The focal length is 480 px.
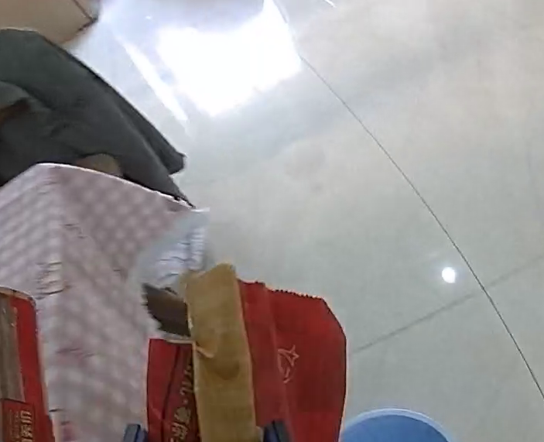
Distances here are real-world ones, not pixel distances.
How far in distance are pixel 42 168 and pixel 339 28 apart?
164.2cm

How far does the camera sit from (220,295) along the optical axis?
0.395ft

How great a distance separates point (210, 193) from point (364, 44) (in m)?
0.85

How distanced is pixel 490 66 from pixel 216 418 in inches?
64.11

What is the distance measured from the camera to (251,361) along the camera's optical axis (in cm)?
11.6

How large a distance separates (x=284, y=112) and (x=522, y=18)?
103.2cm

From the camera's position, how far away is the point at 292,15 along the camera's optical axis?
208.7 cm

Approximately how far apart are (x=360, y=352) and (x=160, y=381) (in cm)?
95.0

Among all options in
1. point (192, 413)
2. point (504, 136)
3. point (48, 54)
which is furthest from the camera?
point (504, 136)

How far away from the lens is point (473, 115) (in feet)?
4.32

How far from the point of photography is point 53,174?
0.50 metres

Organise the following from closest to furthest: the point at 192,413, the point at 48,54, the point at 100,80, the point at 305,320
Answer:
1. the point at 192,413
2. the point at 305,320
3. the point at 48,54
4. the point at 100,80

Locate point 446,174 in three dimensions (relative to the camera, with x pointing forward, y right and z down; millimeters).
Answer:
(1220, 469, -139)

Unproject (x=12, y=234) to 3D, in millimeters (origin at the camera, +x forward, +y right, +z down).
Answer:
(454, -273, 5)

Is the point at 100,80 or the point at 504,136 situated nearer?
the point at 100,80

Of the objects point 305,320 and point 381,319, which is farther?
point 381,319

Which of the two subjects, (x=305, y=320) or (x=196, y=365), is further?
(x=305, y=320)

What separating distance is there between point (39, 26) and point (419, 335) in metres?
3.50

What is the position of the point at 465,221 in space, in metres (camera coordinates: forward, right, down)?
(1.114, 0.479, -0.017)

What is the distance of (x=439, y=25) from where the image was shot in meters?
1.65

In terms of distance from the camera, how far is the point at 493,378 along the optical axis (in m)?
0.86

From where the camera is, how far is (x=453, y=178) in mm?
1205

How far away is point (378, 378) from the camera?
3.124 feet
